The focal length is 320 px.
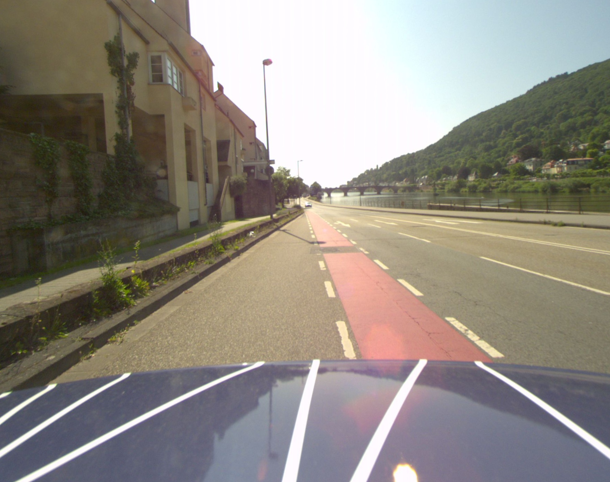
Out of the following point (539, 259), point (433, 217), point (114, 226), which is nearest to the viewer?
point (539, 259)

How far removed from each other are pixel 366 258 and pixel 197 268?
442 centimetres

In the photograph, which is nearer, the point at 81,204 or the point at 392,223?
the point at 81,204

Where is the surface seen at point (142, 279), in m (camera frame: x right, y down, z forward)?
(-2.67, 0.60, 5.45)

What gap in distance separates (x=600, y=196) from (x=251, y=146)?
4499cm

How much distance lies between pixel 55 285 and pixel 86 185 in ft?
14.1

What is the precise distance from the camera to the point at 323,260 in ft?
28.8

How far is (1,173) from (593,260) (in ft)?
44.8

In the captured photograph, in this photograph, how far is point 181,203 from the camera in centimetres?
1604

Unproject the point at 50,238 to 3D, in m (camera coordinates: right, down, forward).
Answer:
(-5.75, -0.10, 7.45)

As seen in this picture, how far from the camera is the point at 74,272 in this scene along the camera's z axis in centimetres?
777

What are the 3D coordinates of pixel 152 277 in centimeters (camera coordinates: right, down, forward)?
(-264, 61, 573)

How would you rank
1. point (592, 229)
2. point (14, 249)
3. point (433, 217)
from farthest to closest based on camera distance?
1. point (433, 217)
2. point (592, 229)
3. point (14, 249)

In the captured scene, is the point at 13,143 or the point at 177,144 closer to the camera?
the point at 13,143

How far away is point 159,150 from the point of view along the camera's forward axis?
22.6 metres

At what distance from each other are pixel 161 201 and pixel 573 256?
15.5m

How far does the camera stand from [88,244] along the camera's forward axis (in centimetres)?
882

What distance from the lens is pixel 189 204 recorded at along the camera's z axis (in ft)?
57.4

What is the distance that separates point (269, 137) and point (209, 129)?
5821 millimetres

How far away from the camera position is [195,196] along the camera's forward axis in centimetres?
1844

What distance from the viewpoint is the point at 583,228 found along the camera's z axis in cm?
1367

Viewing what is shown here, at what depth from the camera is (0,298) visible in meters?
5.87

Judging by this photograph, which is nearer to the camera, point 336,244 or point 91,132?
point 336,244
